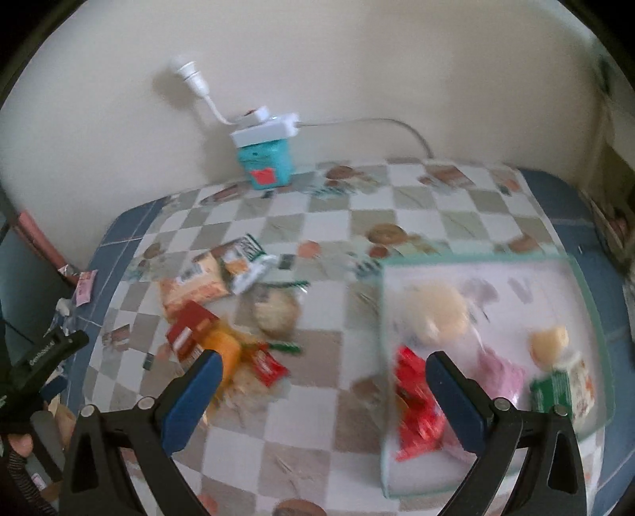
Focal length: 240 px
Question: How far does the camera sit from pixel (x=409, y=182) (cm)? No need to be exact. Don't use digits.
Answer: thirty-six centimetres

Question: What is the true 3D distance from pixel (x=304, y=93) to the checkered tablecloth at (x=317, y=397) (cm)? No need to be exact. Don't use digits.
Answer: forty-four centimetres

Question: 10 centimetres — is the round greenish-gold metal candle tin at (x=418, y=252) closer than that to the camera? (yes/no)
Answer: round greenish-gold metal candle tin not visible

